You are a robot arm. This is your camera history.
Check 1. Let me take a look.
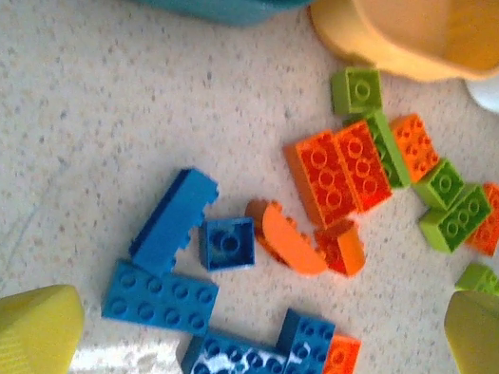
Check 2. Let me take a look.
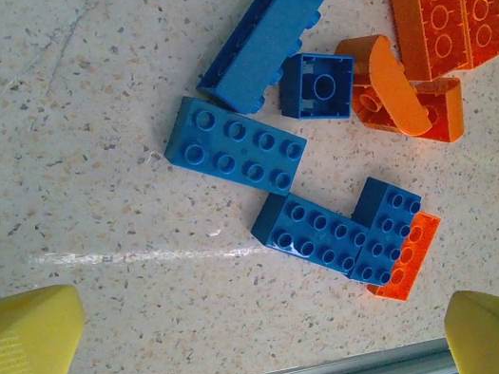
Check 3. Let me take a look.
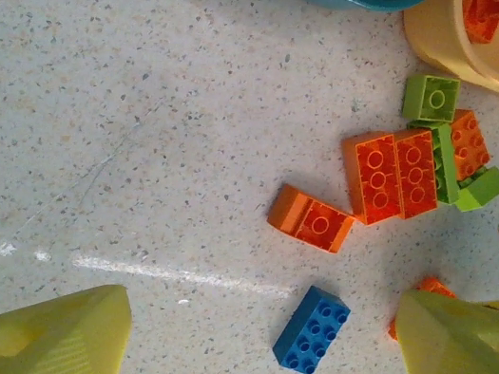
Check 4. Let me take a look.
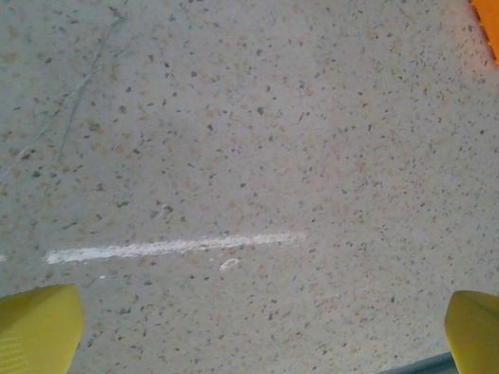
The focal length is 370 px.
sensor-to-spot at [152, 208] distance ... 18.1 centimeters
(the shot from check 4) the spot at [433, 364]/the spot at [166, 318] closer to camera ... the spot at [166, 318]
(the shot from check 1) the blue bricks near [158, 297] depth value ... 22.4 centimeters
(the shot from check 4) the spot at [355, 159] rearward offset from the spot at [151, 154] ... 4.8 centimeters
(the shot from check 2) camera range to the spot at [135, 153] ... 17.8 centimeters
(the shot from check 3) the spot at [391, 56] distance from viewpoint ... 26.8 centimeters
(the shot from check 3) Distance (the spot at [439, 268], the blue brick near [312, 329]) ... 13.7 centimeters
